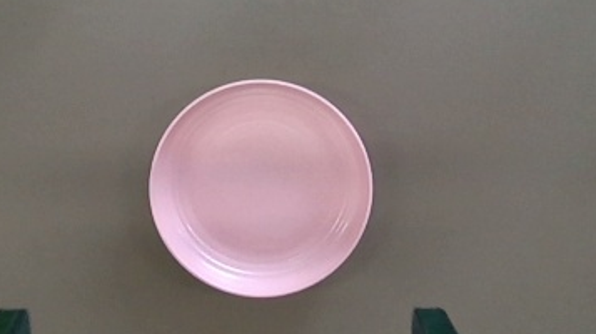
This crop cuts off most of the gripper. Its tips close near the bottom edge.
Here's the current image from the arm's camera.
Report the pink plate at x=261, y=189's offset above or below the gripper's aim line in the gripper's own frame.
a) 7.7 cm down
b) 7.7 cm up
a)

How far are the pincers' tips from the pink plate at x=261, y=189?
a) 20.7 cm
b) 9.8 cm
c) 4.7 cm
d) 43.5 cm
d)

